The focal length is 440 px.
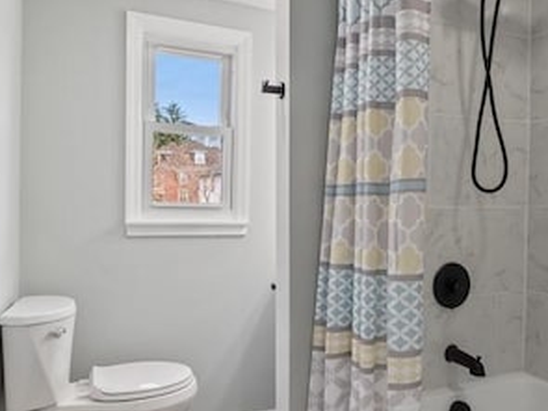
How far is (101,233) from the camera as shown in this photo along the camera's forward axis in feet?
7.31

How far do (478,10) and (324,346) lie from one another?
1.34 m

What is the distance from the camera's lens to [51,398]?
1760 millimetres

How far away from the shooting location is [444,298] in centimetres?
161

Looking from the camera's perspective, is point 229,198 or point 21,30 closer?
point 21,30

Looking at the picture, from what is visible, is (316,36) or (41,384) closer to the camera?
(316,36)

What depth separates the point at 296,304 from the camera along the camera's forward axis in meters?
1.46

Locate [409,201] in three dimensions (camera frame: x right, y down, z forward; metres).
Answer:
(0.38, -0.01, 1.20)

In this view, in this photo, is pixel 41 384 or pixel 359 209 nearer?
pixel 359 209

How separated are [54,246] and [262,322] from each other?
113cm

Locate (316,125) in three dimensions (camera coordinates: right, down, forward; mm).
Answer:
(149, -265, 1465)

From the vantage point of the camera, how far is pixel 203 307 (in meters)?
2.38

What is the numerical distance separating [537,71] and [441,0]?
0.49 m

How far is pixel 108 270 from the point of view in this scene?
2.23m

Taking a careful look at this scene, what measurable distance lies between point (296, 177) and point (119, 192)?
1.17 m

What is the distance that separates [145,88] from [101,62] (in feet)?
0.81

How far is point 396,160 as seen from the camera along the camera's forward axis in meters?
1.21

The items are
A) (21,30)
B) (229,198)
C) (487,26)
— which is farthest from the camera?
(229,198)

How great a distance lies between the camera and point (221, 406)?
2.41 m

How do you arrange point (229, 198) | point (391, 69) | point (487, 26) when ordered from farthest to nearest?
point (229, 198)
point (487, 26)
point (391, 69)

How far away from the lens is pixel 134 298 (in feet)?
7.43

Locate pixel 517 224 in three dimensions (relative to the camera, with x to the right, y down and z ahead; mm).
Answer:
(981, 74, 1728)

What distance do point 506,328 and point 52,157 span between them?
213cm
